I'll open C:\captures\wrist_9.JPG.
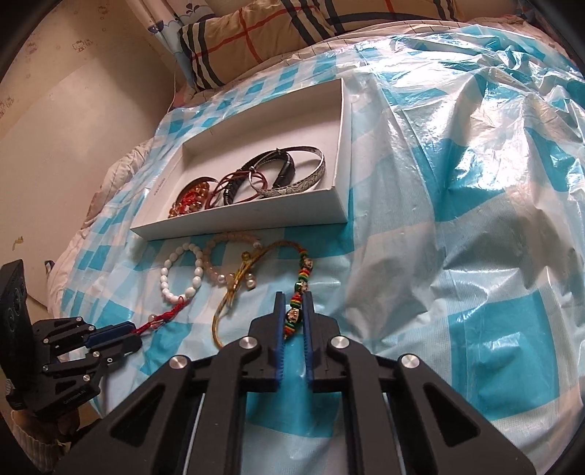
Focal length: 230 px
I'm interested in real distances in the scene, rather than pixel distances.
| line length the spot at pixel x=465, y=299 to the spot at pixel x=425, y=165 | 8.3 centimeters |
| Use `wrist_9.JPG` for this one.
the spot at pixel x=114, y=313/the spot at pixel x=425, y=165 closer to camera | The spot at pixel x=425, y=165 |
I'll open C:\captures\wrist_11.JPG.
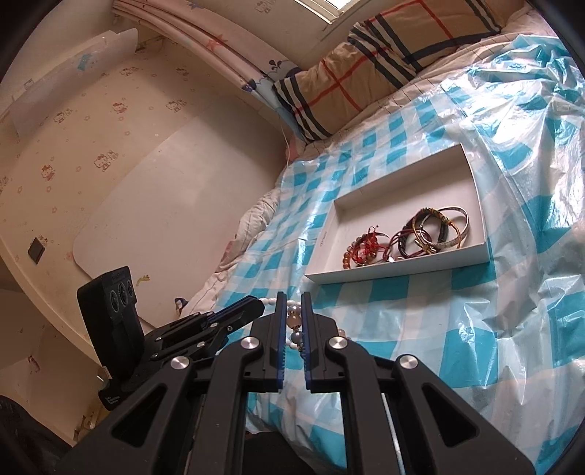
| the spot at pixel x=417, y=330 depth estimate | 19.4 centimeters |
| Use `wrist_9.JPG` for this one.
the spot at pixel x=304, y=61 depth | 50.2 centimeters |
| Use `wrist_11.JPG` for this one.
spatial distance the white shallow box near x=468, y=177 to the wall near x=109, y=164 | 125.2 centimeters |
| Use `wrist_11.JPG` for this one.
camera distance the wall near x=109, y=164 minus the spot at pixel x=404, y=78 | 11.2 centimeters |
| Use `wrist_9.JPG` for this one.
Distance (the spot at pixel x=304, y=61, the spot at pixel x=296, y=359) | 72.3 centimeters |
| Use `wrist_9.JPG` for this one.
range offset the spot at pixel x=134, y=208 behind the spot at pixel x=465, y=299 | 28.2 centimeters |
